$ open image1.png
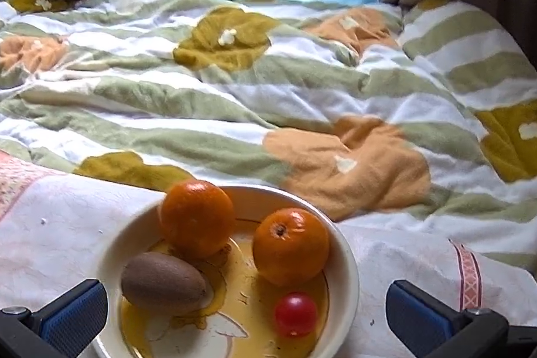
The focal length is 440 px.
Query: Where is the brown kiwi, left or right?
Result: Left.
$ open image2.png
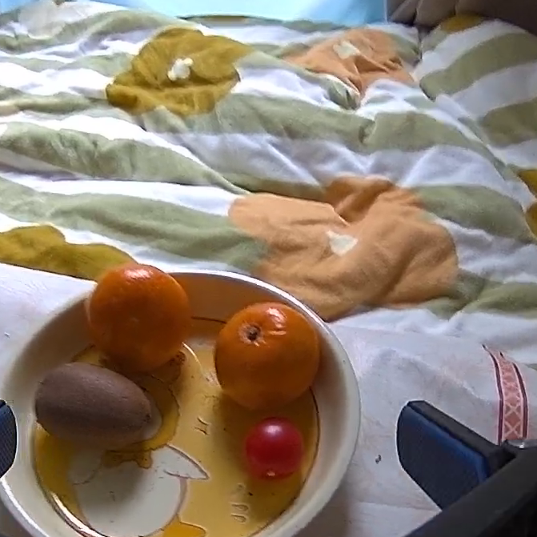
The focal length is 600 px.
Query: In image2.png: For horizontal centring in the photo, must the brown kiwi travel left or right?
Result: Right.
